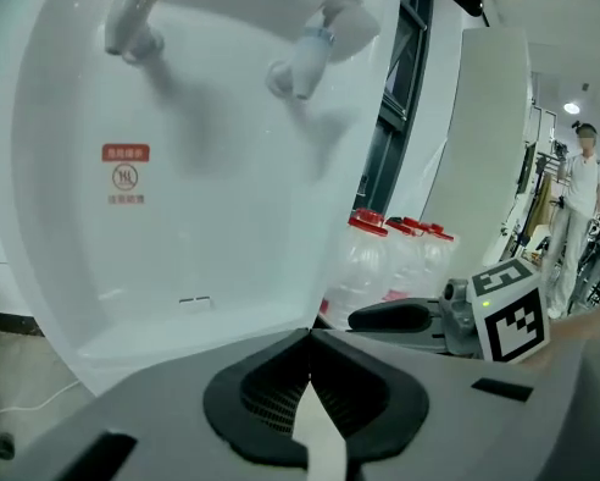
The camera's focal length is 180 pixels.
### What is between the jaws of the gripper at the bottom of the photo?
A thin white strip

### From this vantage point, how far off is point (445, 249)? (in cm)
74.6

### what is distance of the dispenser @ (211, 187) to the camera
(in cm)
13.5

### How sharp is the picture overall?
Somewhat soft and blurry

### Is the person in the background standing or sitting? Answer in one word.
Standing

